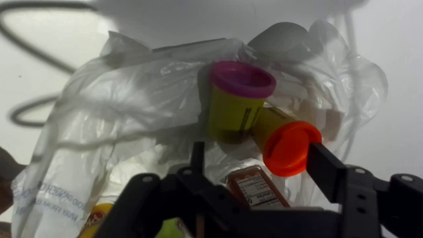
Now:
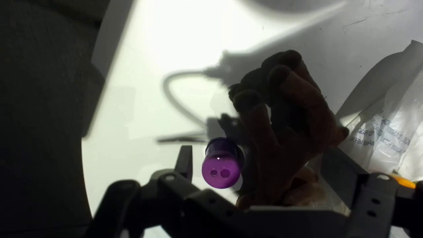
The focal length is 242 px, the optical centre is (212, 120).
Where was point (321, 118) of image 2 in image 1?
out of view
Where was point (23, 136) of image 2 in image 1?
out of view
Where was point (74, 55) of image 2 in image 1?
out of view
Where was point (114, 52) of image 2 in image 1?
out of view
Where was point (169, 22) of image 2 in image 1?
out of view
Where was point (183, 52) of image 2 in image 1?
out of view
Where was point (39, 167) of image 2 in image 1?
out of view
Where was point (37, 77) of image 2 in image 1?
out of view
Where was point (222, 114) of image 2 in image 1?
out of view
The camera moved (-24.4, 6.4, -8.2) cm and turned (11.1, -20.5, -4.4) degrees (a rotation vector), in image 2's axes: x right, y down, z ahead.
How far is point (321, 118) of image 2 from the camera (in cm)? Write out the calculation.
In image 1: out of view, so can't triangulate
Depth by eye ≈ 26.0 cm
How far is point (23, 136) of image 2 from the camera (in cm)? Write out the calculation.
In image 1: out of view, so can't triangulate
Depth by eye ≈ 124.9 cm
